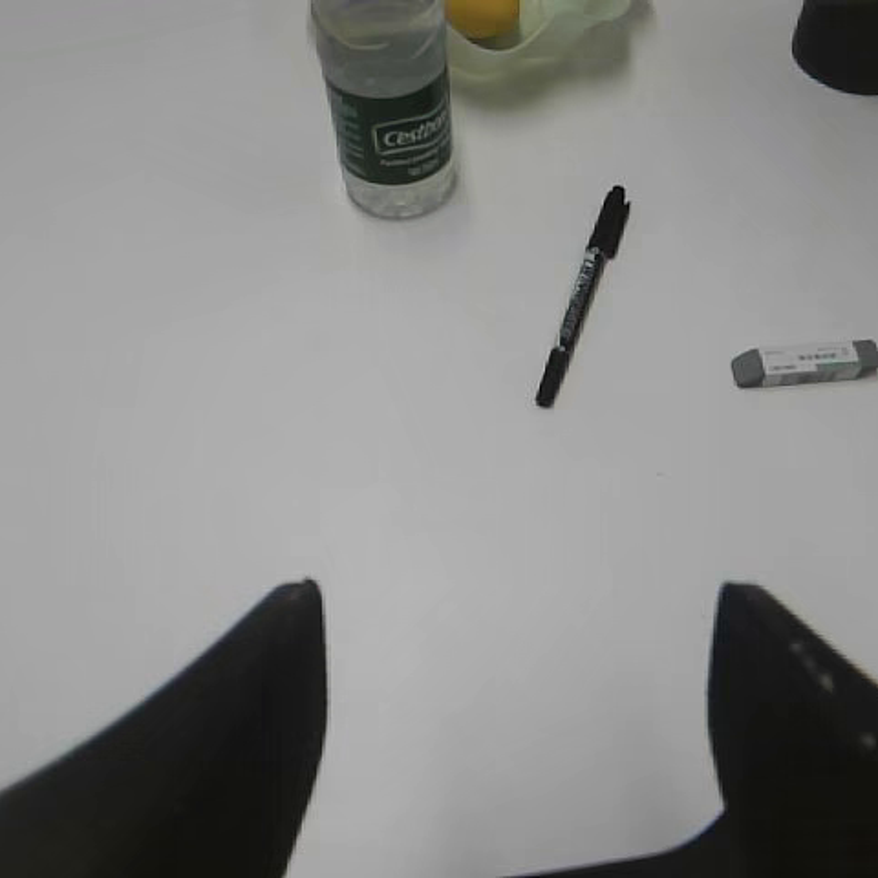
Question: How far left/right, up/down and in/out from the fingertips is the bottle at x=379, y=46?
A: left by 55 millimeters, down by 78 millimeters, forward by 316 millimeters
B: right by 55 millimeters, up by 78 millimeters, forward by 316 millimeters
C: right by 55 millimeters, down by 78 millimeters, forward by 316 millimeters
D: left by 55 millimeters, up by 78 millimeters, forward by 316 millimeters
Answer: D

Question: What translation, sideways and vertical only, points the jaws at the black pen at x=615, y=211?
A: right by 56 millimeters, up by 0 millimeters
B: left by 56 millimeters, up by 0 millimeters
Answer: A

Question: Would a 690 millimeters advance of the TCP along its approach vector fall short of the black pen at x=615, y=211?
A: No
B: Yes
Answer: A

